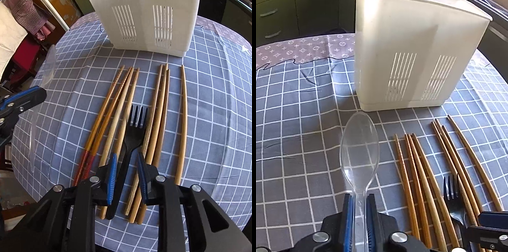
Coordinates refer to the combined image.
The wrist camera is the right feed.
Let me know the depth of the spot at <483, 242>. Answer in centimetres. 12.8
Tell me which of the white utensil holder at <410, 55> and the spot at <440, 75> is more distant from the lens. spot at <440, 75>
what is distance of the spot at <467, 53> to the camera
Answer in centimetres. 20.4
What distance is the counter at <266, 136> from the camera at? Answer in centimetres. 21.4
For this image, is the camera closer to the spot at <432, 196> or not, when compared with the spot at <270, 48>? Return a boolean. True
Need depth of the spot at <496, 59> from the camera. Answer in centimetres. 71.4
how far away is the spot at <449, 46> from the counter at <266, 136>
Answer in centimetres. 24.3
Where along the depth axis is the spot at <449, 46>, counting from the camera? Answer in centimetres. 19.1
